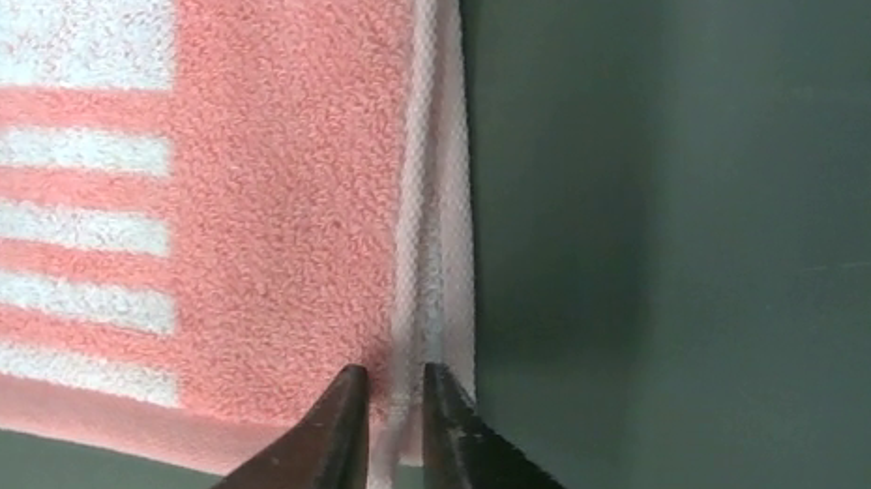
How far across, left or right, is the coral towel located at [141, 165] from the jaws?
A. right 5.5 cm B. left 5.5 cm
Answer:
B
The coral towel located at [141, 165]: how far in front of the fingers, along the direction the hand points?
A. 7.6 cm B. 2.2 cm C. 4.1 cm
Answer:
C
